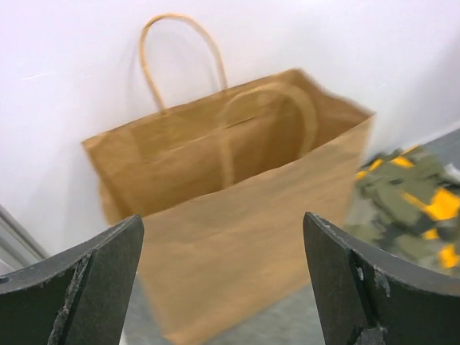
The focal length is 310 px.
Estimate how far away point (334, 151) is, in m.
0.296
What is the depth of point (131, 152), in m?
0.345
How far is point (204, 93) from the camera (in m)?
0.389
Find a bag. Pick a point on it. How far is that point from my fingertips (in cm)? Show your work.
Where the fingertips would meet: at (222, 222), depth ~ 14.9 cm
Bag: at (224, 173), depth ~ 43.2 cm
Forward = object depth - fingertip depth = 43.2 - 14.9 = 28.3 cm
Right of the fingertips ~ -0.1 cm
Down from the fingertips ~ -3.2 cm
Distance = sqrt(forward**2 + right**2 + down**2) = sqrt(28.3**2 + (-0.1)**2 + (-3.2)**2) = 28.5 cm
